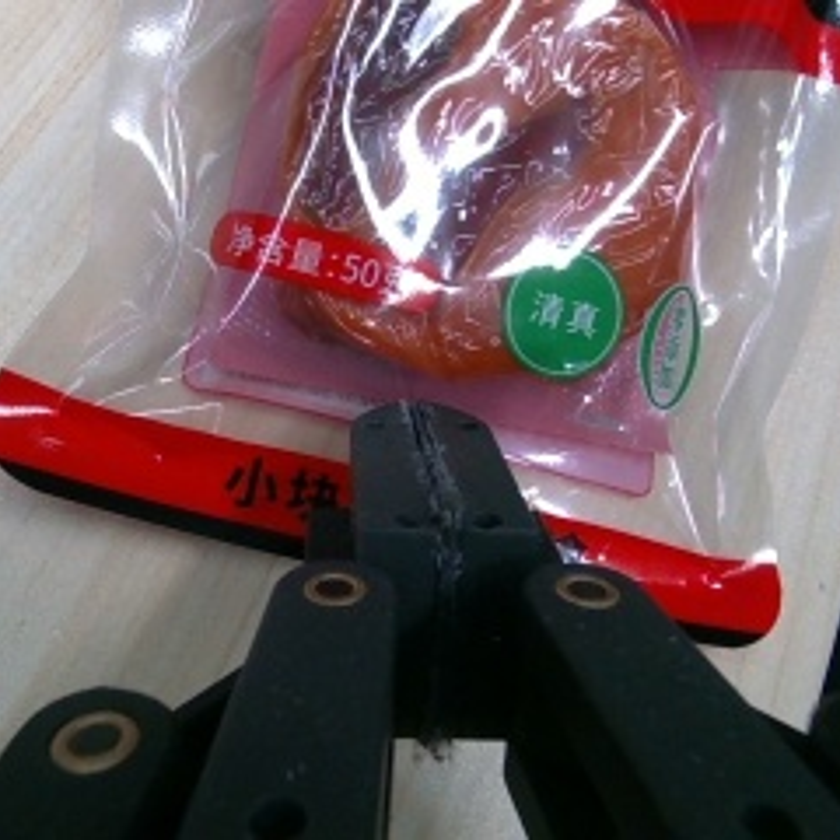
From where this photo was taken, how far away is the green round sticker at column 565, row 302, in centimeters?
10.1 cm.
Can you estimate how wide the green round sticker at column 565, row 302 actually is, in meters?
0.016 m.
